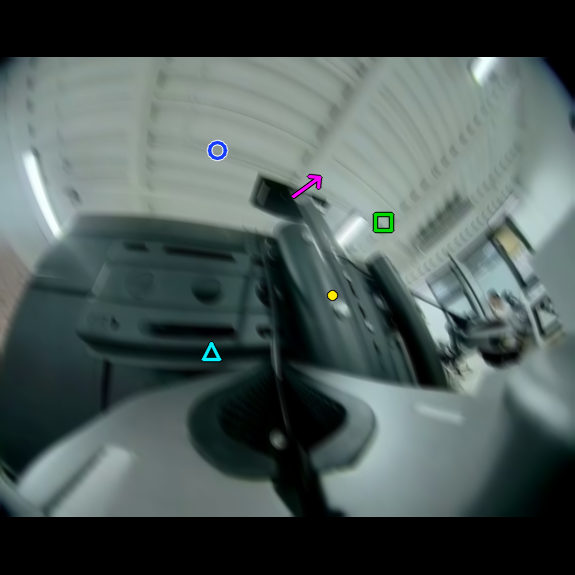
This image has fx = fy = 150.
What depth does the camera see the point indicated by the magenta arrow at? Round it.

approx. 139cm

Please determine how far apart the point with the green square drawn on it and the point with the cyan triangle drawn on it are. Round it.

approx. 275cm

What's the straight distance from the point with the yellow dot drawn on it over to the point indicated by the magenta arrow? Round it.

approx. 173cm

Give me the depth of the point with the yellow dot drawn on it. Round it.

approx. 13cm

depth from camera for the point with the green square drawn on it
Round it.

approx. 211cm

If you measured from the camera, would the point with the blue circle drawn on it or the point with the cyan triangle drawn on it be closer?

the point with the cyan triangle drawn on it

